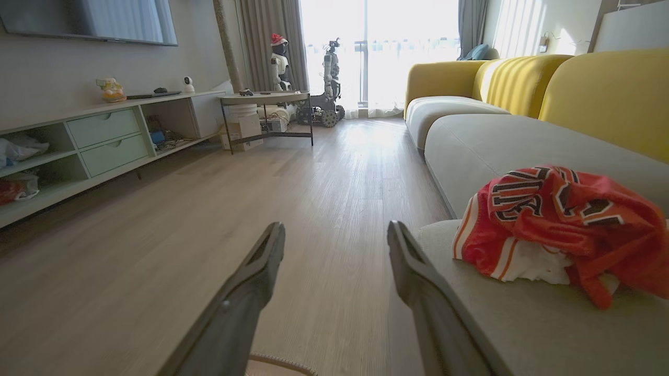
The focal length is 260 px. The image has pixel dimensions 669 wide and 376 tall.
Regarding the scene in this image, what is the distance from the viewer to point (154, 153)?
1.745m

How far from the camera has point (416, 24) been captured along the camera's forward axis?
11.658 feet

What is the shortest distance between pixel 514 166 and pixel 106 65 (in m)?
2.485

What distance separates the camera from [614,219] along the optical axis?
24.5cm

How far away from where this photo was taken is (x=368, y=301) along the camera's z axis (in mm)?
778

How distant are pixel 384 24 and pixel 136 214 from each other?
3.753m

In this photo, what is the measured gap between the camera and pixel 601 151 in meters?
0.778

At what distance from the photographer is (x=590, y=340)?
0.260m

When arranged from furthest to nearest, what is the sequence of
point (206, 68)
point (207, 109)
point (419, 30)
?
point (419, 30) → point (206, 68) → point (207, 109)

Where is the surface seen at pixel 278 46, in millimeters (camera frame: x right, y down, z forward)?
(-691, -1817, 3340)

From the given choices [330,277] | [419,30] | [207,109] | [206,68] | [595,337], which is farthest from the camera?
[419,30]

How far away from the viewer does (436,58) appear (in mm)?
3644

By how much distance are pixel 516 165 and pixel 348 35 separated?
146.09 inches

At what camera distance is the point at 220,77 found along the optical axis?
3.112 metres

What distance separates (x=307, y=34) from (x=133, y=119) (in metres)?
2.980

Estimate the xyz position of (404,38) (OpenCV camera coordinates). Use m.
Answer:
(1.011, -2.087, 3.639)

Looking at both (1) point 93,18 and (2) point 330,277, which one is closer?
(2) point 330,277

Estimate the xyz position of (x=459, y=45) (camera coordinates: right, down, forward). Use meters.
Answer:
(1.734, -1.956, 3.545)

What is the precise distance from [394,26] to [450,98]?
2.105 metres

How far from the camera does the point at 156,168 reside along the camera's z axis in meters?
2.090

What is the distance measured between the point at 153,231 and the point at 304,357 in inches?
38.68

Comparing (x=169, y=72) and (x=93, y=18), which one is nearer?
(x=93, y=18)

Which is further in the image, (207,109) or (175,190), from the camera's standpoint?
(207,109)
